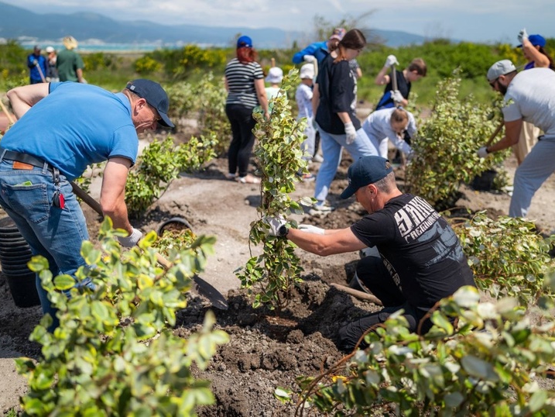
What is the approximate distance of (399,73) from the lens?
6.37 metres

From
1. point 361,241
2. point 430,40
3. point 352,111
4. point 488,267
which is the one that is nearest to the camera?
point 361,241

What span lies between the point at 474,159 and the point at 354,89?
4.55 ft

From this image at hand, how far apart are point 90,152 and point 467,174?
3736 mm

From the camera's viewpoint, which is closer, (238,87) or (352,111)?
(352,111)

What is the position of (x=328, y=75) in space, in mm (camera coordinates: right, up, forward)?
(508, 1317, 4694)

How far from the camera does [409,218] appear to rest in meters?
2.42

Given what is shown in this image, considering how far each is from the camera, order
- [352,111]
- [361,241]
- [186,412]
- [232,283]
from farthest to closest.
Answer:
[352,111]
[232,283]
[361,241]
[186,412]

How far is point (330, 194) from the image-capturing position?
19.0 feet

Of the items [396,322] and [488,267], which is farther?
[488,267]

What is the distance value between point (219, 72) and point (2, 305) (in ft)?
68.8

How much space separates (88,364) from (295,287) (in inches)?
87.9

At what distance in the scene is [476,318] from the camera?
1230 mm

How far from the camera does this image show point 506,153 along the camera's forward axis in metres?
5.98

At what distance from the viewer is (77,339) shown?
137cm

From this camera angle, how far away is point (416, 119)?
23.5 feet

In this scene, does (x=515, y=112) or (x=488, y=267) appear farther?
(x=515, y=112)

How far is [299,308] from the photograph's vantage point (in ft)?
10.8

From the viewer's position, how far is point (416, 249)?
8.00 ft

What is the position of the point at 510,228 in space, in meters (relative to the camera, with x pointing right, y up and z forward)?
(1.54, -0.13, 3.11)

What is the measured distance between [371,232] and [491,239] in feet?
3.68

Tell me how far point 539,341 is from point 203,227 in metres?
3.73

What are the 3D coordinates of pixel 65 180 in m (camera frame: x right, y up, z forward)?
(-1.05, 0.14, 2.36)
